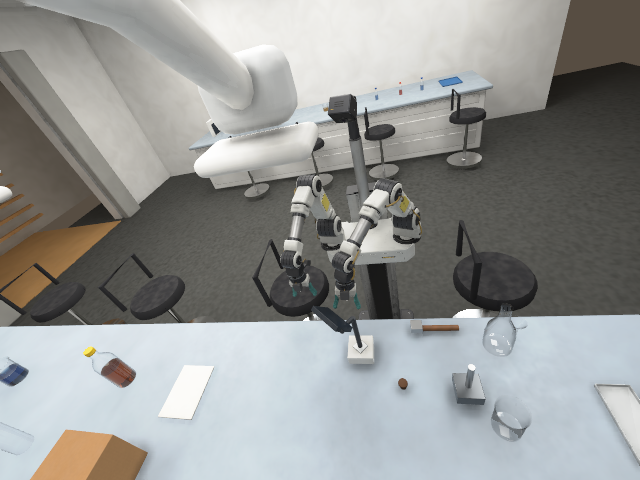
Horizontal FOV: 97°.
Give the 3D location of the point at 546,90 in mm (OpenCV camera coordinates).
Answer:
(3682, -2430, 4593)

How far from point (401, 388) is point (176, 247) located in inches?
152.07

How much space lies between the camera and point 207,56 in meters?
0.569

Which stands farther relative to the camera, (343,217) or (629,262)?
(343,217)

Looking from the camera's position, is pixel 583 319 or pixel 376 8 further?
pixel 376 8

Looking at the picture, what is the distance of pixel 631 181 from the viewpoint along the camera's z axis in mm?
2949

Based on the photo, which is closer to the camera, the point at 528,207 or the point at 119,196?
the point at 528,207

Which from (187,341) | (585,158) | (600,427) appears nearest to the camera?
(600,427)

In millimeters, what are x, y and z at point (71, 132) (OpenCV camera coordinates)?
(-3931, -1701, 4470)

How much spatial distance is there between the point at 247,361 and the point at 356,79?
493.9 centimetres

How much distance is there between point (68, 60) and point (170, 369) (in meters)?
6.026

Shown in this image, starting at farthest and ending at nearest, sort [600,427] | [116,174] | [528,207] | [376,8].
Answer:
[116,174] → [376,8] → [528,207] → [600,427]

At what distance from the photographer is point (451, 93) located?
12.212 ft

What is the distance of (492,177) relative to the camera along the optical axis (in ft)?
11.786

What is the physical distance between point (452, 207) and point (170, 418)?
3248 mm

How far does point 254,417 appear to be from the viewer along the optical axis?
3.900 ft

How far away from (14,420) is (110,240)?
4001 mm

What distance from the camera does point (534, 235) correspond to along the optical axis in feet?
8.850

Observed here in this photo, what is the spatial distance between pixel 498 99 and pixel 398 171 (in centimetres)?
239.6

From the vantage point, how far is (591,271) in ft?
7.451

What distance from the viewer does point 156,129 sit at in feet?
19.671

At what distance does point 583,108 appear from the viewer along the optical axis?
14.596 feet

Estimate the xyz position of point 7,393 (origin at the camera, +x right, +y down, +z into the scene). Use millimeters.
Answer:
(-1781, 875, 1610)
